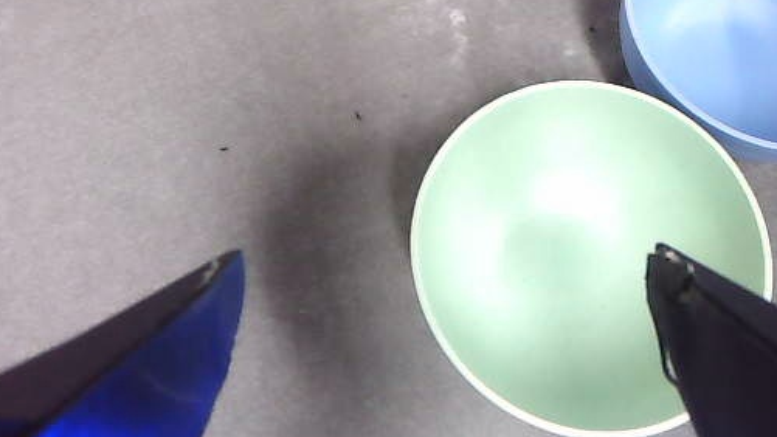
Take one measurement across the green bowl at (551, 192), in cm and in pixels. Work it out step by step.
Actual span ≈ 15.1 cm
Edges: (488, 397), (678, 112)
Span in pixels = √((678 - 488)² + (397 - 112)²) = 343 px
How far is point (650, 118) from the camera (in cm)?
32.9
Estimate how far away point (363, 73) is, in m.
0.412
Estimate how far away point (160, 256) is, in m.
0.369
